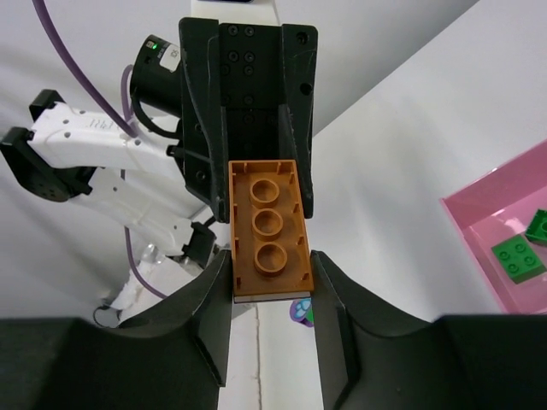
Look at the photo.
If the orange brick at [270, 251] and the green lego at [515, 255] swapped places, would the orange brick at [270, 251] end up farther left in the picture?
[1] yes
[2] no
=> [2]
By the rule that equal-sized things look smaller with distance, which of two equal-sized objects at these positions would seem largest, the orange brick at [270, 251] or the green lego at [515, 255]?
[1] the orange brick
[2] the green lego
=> [1]
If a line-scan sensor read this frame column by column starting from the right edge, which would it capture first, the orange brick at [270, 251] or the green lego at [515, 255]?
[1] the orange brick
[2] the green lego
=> [2]
